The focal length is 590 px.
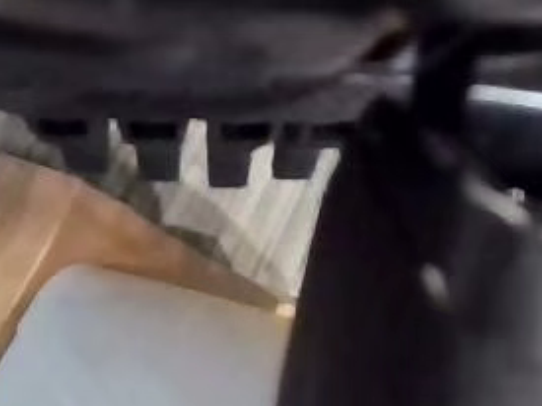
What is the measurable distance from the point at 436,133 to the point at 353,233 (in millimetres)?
12

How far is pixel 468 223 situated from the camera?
47 millimetres

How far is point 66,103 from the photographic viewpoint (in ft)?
0.25

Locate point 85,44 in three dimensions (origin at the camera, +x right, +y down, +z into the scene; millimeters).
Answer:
(-17, -15, 54)

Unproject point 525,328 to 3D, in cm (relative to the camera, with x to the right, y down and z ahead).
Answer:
(1.8, 0.9, 4.6)

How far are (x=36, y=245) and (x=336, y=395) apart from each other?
46.4 cm

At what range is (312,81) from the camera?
6.2 cm

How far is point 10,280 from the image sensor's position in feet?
1.56

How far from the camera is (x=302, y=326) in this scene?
0.07 metres

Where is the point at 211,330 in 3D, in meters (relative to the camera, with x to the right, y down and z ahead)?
(-0.033, 0.072, 0.328)

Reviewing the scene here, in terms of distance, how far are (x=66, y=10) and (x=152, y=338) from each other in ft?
1.04

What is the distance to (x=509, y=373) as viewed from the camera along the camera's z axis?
0.05 meters

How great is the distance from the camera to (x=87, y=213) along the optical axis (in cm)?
48.6

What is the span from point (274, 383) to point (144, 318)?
0.12 meters

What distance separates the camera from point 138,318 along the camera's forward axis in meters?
0.37

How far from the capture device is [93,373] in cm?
36.4

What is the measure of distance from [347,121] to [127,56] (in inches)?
1.37
